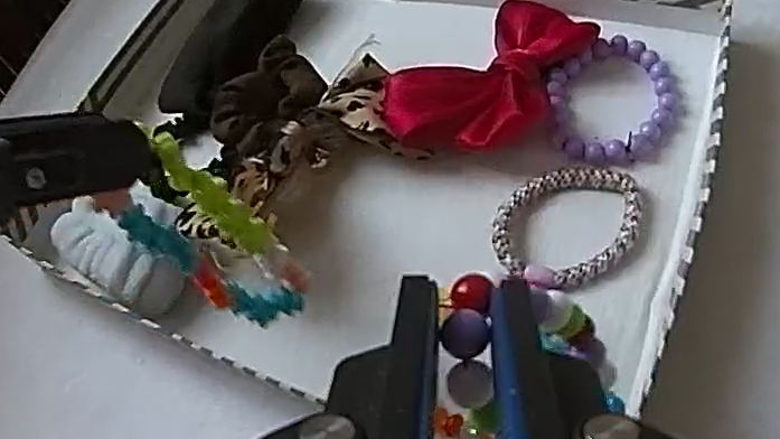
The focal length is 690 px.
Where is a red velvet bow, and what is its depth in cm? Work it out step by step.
Pixel: (437, 106)
Edge pixels: (399, 140), (585, 22)
Size in pixels = sqrt((585 - 399)^2 + (140 - 22)^2) = 220 px
True size ≈ 10.3 cm
Distance = focal length * true size / size in pixels = 690 * 10.3 / 220 = 32.3 cm
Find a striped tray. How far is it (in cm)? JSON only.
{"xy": [374, 217], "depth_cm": 30.3}
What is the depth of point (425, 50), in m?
0.360
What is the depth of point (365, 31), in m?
0.381
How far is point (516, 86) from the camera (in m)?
0.295
